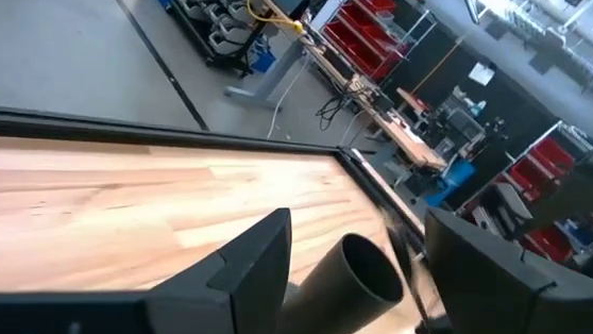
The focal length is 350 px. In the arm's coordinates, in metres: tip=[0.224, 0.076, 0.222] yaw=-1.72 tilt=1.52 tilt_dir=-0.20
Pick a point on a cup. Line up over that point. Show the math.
Cup: at (348, 284)
Where the gripper would land: below the image
Offset right in the image ≈ 0.100 m
Offset up in the image ≈ 0.129 m
Image right, in the arm's axes = (cos(yaw), sin(yaw)) = (cos(-1.72), sin(-1.72)) = (-0.149, -0.989)
Image up, in the arm's axes = (-sin(yaw), cos(yaw)) = (0.989, -0.149)
Move = offset right × image right + offset up × image up = 0.100 × (-0.149, -0.989) + 0.129 × (0.989, -0.149) = (0.113, -0.118) m
Goal = tip + move = (0.224, 0.076) + (0.113, -0.118) = (0.337, -0.042) m
Distance to move = √(0.113² + (-0.118)²) = 0.163 m
Already lined up (within 0.02 m)? 0.163 ≥ 0.02, so no
